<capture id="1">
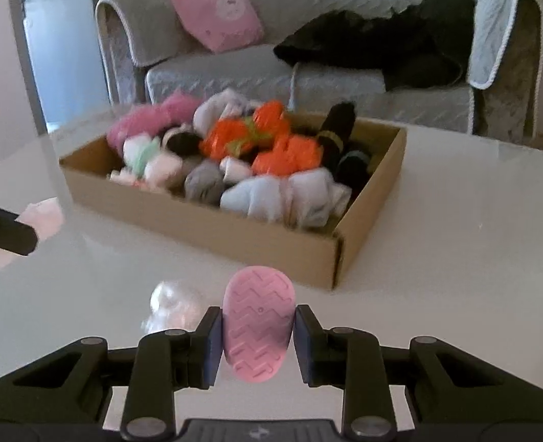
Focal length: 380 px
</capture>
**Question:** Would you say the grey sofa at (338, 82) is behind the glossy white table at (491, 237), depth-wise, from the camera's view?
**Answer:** Yes

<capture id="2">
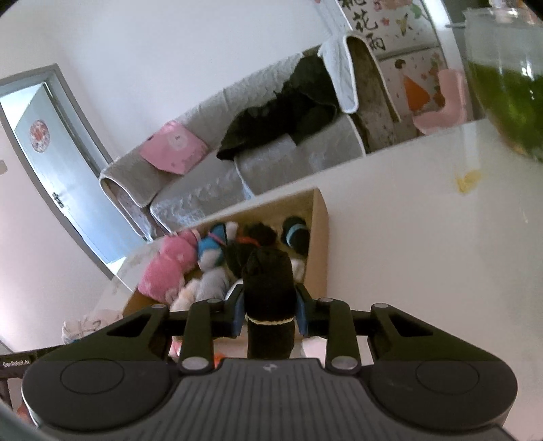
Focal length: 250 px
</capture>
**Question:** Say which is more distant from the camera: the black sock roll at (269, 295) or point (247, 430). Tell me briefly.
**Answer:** The black sock roll at (269, 295).

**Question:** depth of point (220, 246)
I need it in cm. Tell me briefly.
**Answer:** Close to 40.9 cm.

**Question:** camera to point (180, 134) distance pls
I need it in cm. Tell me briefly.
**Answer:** Close to 153.3 cm.

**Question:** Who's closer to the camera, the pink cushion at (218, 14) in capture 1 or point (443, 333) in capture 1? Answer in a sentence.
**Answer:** The closer one is point (443, 333) in capture 1.

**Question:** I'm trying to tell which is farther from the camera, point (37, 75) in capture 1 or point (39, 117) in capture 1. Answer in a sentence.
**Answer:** That would be point (37, 75) in capture 1.

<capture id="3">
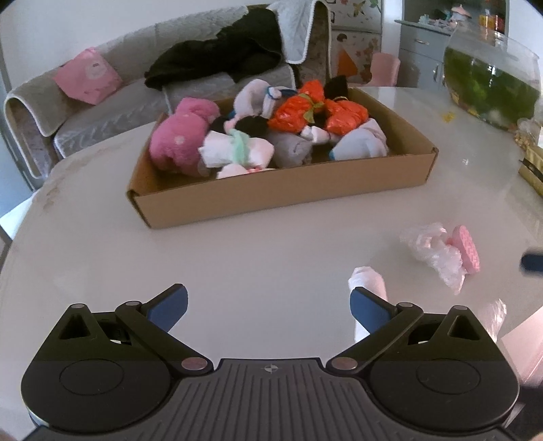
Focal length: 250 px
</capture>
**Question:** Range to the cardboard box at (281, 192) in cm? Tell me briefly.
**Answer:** Estimated at 24.2 cm.

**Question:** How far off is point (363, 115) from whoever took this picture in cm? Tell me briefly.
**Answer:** Close to 27.1 cm.

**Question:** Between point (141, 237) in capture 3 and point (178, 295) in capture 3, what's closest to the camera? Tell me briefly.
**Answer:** Point (178, 295) in capture 3, I think.

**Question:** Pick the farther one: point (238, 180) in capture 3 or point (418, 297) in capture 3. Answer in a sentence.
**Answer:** Point (238, 180) in capture 3 is further away.

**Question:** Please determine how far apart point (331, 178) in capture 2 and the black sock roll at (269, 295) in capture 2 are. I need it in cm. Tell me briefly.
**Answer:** Around 40.6 cm.

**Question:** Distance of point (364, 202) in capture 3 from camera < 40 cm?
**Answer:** Yes

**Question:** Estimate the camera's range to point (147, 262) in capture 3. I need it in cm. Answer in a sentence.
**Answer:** It's about 22.3 cm away.

